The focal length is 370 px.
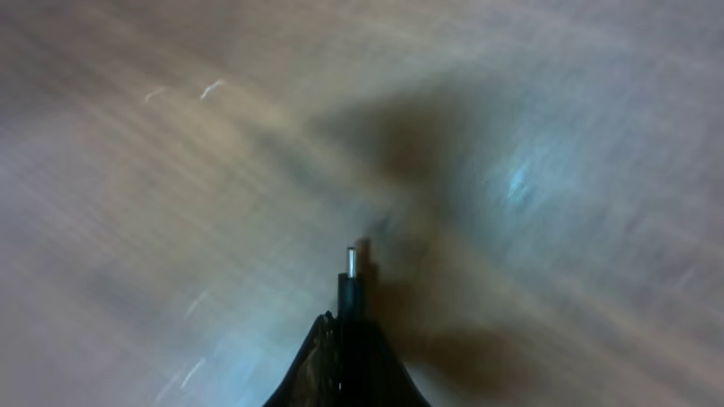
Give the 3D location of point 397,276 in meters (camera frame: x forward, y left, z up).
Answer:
(0.104, -0.011, -0.021)

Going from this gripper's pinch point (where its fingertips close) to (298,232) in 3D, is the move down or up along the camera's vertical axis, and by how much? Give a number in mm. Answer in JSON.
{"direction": "up", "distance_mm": 26}

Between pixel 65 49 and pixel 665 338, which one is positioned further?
pixel 65 49

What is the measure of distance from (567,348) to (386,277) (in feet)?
0.17

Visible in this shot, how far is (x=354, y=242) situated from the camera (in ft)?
0.35

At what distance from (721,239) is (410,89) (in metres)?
0.09

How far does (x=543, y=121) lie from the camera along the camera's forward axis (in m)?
0.10

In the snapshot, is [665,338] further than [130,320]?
No

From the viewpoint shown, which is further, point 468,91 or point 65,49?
point 65,49

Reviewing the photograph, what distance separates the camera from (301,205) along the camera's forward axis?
108 millimetres

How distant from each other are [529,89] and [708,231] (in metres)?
0.06

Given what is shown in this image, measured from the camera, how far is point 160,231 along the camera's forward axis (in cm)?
11.7

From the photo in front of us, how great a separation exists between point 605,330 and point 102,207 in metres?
0.15

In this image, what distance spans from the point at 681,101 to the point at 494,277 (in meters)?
0.06

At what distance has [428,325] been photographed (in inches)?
4.06

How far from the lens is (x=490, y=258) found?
9.9 cm

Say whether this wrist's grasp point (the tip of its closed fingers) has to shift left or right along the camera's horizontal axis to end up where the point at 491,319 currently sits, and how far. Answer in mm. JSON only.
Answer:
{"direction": "right", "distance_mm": 37}

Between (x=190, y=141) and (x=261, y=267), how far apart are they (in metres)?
0.04

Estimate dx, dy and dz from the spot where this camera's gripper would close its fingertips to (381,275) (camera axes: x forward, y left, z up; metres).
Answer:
(0.010, -0.007, 0.014)

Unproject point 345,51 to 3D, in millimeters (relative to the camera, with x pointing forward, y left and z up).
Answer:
(103, 4, 42)

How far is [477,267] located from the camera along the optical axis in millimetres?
100

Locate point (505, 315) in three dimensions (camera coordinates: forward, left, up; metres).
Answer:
(0.099, -0.040, -0.031)

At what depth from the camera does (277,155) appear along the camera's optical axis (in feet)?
0.36

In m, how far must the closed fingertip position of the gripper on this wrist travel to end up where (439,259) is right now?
0.03

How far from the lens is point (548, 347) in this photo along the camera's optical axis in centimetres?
9.8
